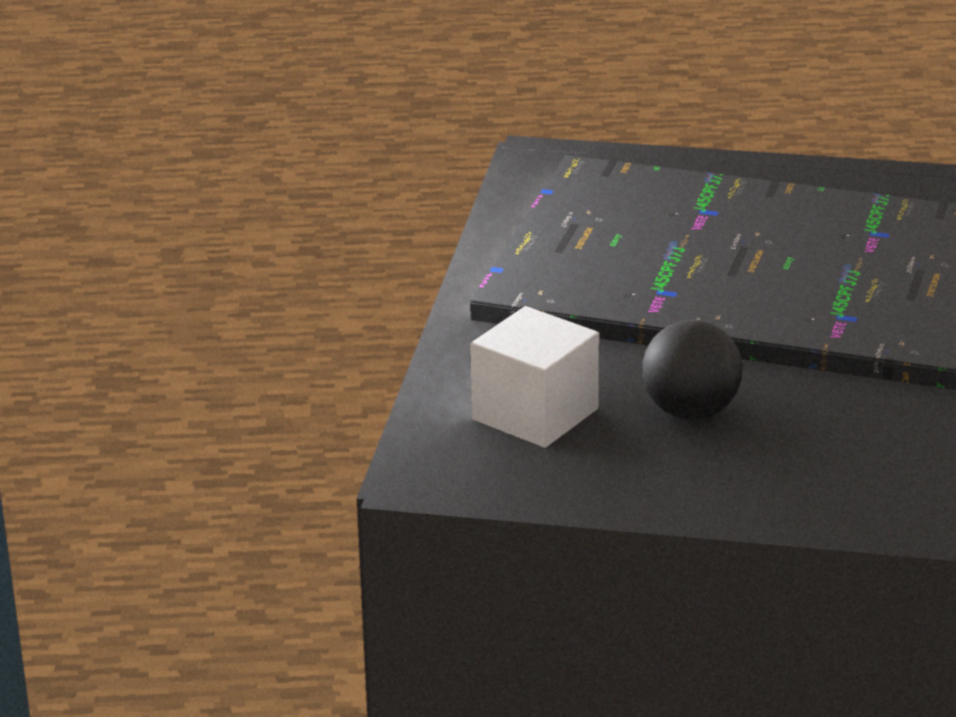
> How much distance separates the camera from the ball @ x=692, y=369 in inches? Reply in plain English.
43.0 inches.
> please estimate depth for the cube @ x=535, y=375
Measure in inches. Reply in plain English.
That's 42.8 inches.
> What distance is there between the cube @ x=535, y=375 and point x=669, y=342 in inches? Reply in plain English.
About 2.4 inches.
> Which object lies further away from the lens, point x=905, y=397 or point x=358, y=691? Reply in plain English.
It's point x=358, y=691.
